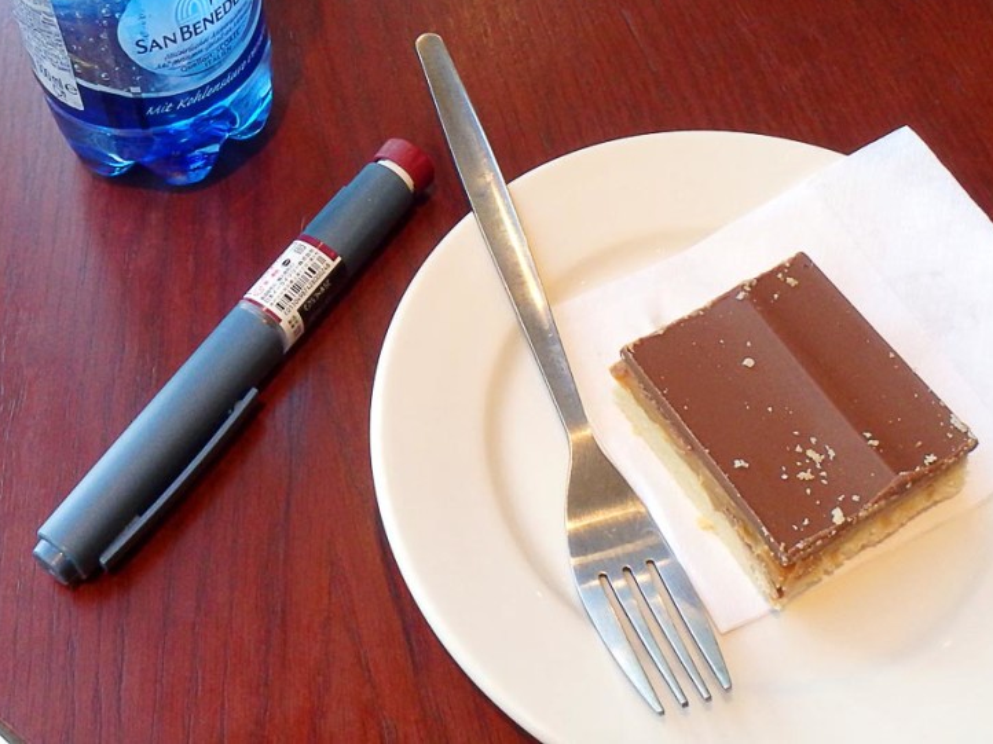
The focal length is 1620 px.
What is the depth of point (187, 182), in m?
0.469
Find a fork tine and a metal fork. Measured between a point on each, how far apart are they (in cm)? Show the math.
Fork tine: at (693, 619), depth ≈ 39.3 cm
Metal fork: at (597, 490), depth ≈ 41.3 cm
Gap across the image ≈ 3.6 cm
Depth gap = 41.3 − 39.3 = 2.0 cm
Total distance = √(gap across the image² + depth gap²) = √(3.6² + 2.0²) = 4.1 cm
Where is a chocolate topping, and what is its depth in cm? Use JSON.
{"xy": [797, 406], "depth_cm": 41.5}
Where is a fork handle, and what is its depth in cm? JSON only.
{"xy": [501, 227], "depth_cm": 44.4}
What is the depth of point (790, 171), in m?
0.459
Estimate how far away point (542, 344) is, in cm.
43.1
